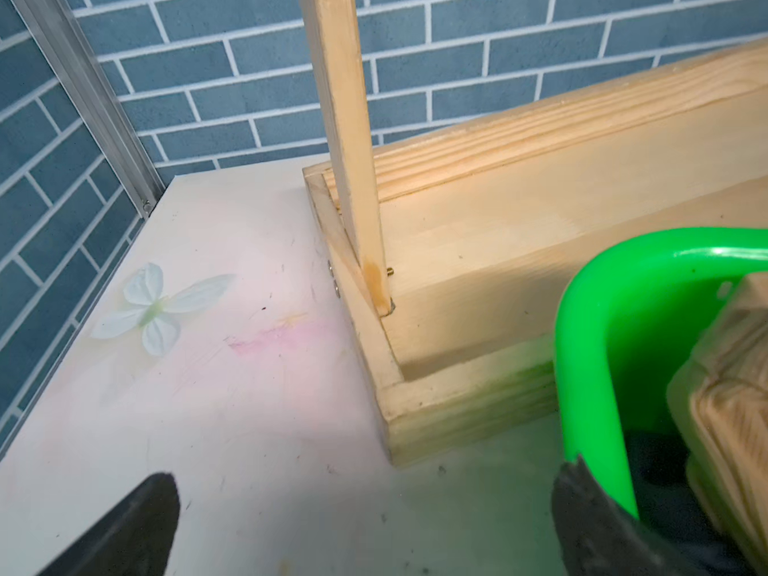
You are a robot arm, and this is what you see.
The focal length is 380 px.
Whether the green basket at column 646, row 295 is to the gripper's right. Yes or no? Yes
Along the approach direction, how far is the green basket past the fingertips (mm)? Tell me briefly. 59 mm from the fingertips.
camera image wise should i go up or down to be aiming at the green basket
Answer in a sentence. Go up to aim at the green basket.
